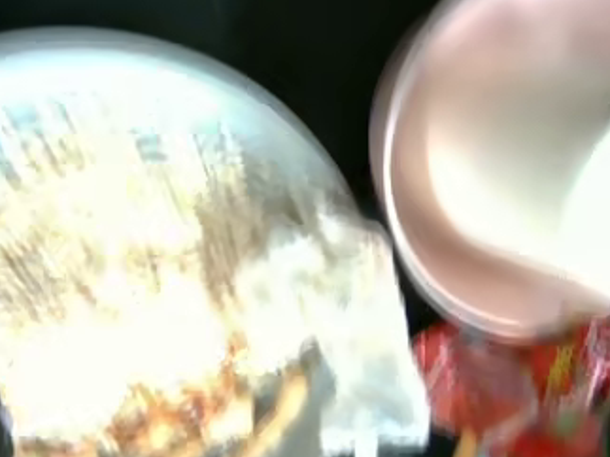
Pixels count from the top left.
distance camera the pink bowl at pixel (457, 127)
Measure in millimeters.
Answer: Around 185 mm.
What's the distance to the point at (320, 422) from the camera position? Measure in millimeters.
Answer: Around 237 mm.
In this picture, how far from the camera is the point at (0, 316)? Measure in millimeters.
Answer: Around 190 mm.
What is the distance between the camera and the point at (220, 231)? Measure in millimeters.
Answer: Around 208 mm.
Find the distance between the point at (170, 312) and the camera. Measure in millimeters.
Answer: Around 201 mm.
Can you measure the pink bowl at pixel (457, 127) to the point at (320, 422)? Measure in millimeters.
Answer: Around 123 mm.
